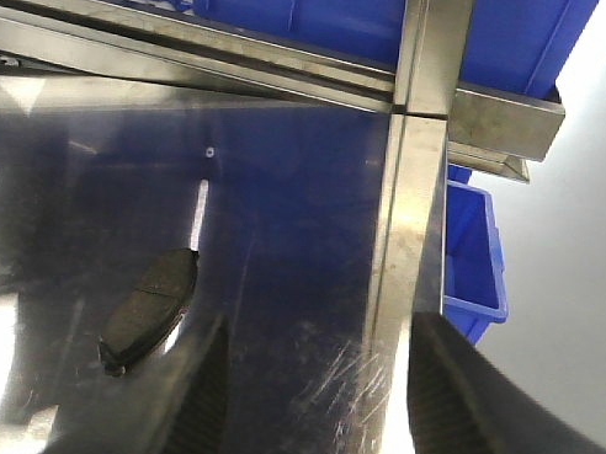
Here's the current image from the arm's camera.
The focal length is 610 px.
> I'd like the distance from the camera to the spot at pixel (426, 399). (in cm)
Looks like 10.9 cm.
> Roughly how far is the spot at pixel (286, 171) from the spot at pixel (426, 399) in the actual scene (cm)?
Around 46.8 cm.
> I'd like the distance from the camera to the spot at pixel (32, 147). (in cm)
It's roughly 58.3 cm from the lens.
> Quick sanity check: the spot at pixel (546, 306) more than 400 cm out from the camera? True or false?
False.
